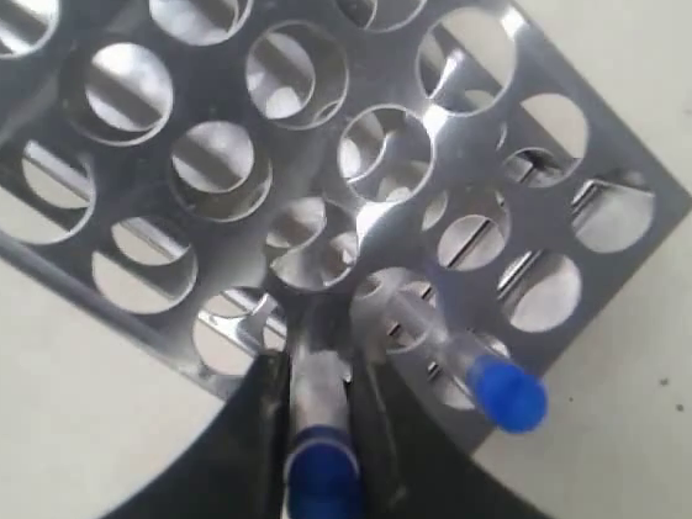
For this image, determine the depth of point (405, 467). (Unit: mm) Somewhere near 78 millimeters.
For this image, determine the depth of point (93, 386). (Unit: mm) Somewhere near 221 millimeters.
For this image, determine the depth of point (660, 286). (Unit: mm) Somewhere near 263 millimeters.
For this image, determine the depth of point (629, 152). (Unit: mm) Somewhere near 141 millimeters.
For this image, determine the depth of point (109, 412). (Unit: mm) Somewhere near 225 millimeters.
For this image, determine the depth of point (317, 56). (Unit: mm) Somewhere near 128 millimeters.
